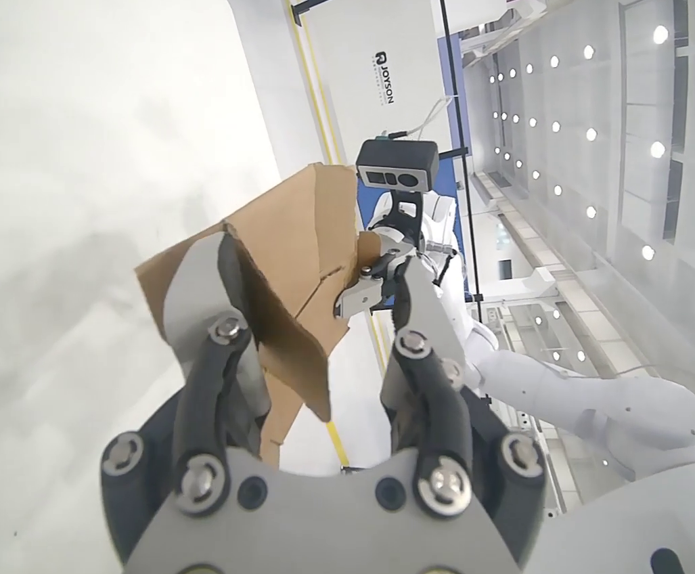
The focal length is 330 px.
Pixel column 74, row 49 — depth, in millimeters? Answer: about 243 millimeters
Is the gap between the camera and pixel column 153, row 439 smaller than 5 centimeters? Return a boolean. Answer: false
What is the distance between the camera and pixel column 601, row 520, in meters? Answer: about 0.333 meters
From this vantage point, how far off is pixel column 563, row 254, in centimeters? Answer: about 577.8 centimeters
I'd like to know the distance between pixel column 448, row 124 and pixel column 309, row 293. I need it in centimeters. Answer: about 294.9 centimeters
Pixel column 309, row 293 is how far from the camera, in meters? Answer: about 0.215 meters
